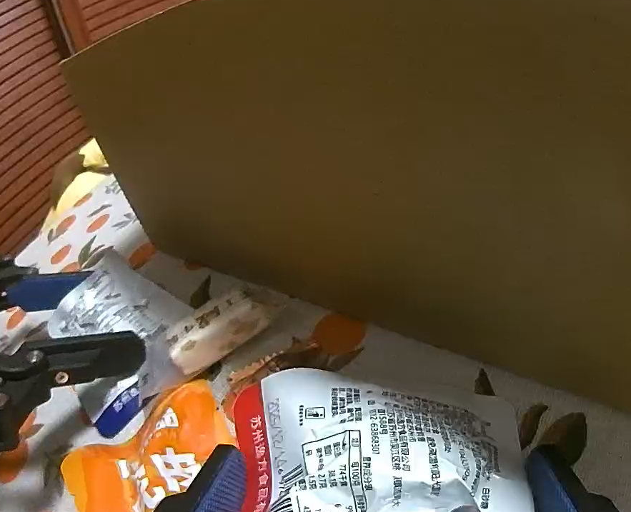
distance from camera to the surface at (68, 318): 19.4 centimetres.
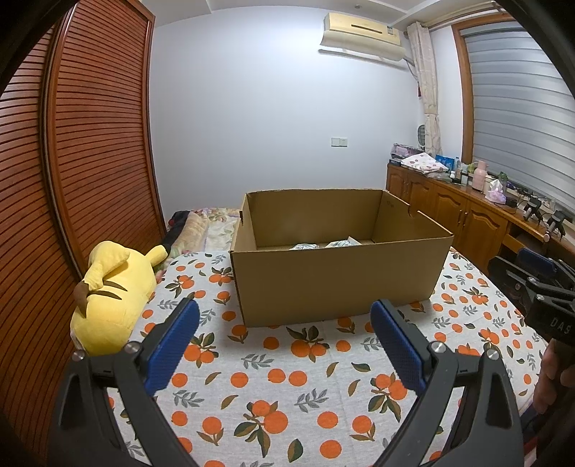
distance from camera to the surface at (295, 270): 24.0 centimetres.
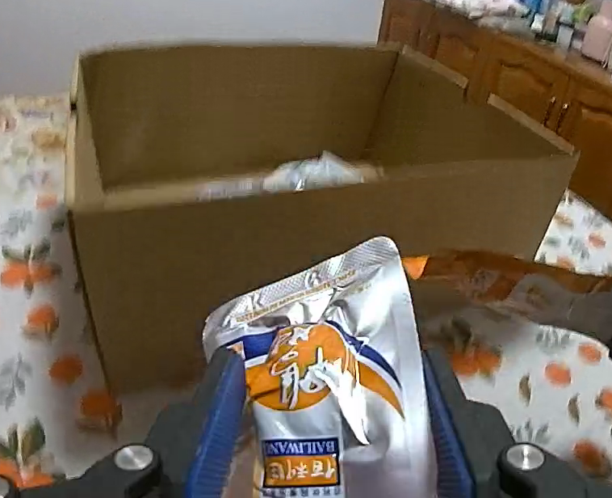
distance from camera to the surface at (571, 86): 137.6 centimetres.
